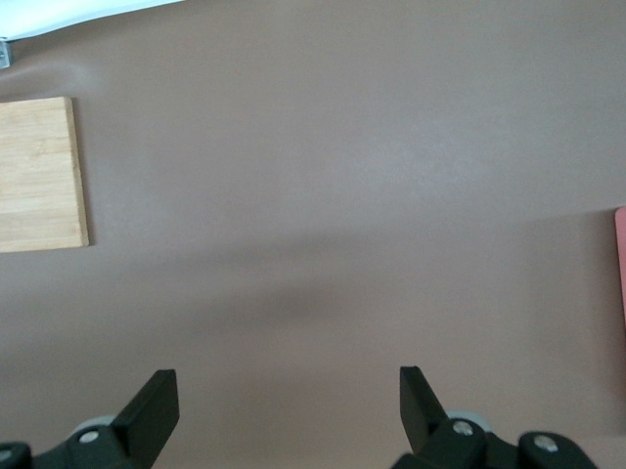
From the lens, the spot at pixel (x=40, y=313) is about 63.3 centimetres away.
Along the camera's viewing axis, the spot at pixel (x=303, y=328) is 59.0 centimetres out.
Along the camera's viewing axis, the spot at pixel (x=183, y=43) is 57.2 centimetres out.
